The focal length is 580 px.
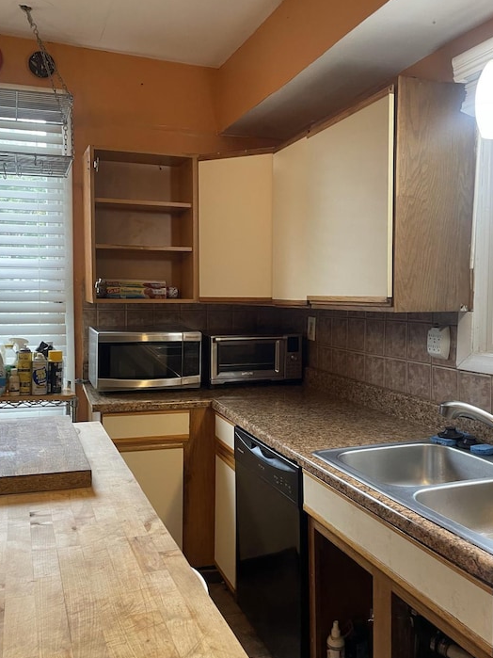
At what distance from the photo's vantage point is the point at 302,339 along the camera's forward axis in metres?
2.98

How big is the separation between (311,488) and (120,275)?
1669mm

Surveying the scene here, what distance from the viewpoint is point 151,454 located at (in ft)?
8.27

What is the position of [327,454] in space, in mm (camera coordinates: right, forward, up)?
(242, 1741, -373)

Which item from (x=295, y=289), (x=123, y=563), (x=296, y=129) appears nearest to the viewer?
(x=123, y=563)

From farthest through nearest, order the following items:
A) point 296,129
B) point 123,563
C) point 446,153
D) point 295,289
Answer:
point 296,129 → point 295,289 → point 446,153 → point 123,563

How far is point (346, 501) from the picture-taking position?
153cm

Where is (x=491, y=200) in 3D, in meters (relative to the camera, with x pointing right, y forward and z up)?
(0.78, 1.87, 0.41)

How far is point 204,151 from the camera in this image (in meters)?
3.11

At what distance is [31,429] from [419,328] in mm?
1368

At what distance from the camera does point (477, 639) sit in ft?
3.64

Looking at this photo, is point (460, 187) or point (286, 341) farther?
point (286, 341)

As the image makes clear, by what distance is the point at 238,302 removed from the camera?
279 centimetres

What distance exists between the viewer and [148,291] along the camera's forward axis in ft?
9.10

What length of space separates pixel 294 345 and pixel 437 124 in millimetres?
1321

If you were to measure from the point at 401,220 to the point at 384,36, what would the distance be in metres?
0.64

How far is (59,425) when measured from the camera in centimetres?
177

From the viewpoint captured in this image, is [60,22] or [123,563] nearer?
[123,563]

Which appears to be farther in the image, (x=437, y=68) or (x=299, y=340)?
(x=299, y=340)

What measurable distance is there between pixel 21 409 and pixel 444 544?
2250mm

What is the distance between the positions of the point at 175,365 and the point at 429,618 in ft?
5.51

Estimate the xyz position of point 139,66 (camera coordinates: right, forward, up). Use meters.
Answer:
(-0.55, 2.96, 1.36)

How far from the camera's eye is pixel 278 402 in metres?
2.51
